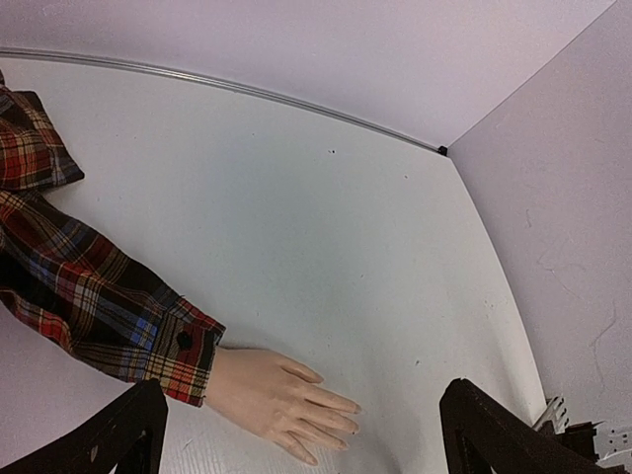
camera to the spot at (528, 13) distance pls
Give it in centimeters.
49.6 cm
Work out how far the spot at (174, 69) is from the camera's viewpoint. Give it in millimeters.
483 mm
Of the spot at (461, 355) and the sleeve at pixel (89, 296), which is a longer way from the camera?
the spot at (461, 355)
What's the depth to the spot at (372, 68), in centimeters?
59.8 cm
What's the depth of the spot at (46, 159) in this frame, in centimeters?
24.9 cm
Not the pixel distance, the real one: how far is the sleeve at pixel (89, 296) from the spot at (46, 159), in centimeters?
14.2 cm
